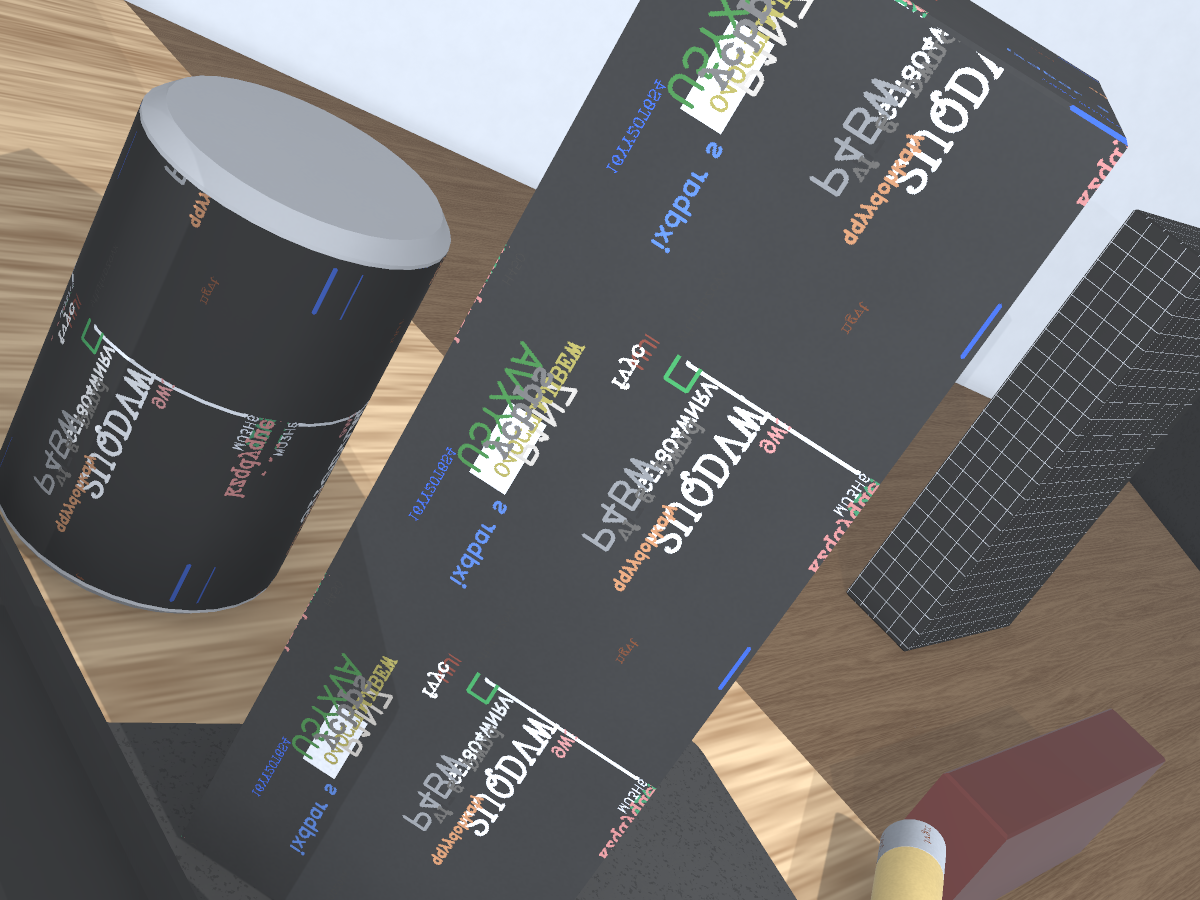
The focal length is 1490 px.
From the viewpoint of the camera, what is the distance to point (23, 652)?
0.316 metres

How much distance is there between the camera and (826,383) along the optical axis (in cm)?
23.4

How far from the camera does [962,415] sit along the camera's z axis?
4044 mm

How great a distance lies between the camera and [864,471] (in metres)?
0.237

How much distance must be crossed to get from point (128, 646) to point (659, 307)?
172 mm

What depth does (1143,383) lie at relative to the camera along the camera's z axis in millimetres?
2516

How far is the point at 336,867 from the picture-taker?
0.292m

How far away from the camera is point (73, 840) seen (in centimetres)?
28.4

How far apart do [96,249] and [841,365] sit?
0.176 meters

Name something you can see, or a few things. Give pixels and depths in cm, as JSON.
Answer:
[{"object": "can", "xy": [215, 345], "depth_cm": 31.5}]

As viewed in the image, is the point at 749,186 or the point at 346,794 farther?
the point at 346,794

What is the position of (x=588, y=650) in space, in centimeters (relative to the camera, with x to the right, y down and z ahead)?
(-0.2, 3.5, 26.1)

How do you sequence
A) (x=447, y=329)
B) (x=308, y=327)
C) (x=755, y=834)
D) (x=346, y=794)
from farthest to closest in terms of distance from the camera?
1. (x=447, y=329)
2. (x=755, y=834)
3. (x=308, y=327)
4. (x=346, y=794)

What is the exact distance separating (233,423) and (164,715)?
67 millimetres

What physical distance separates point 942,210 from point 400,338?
0.160 metres

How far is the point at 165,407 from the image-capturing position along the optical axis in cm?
32.2

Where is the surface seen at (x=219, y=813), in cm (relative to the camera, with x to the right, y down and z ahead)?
(-7.6, 7.2, 29.5)

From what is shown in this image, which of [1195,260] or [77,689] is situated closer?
[77,689]
